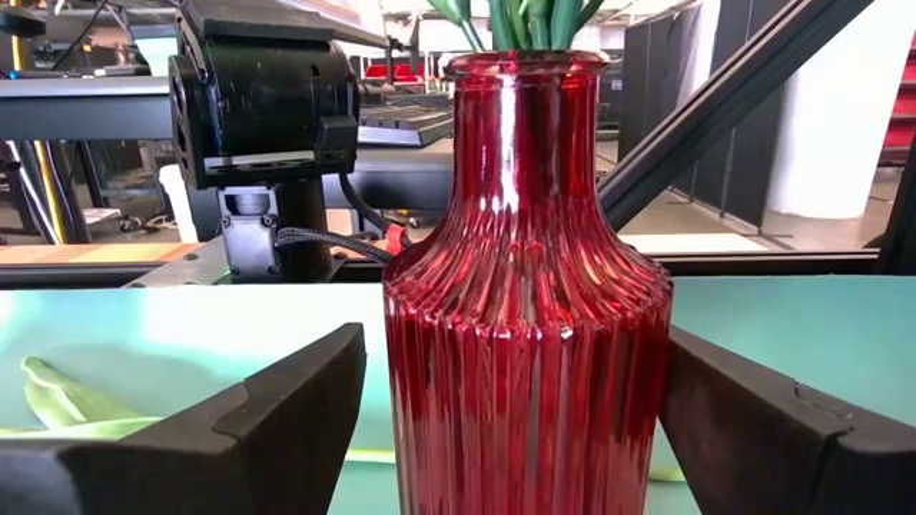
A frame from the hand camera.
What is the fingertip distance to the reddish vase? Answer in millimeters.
34 millimeters.
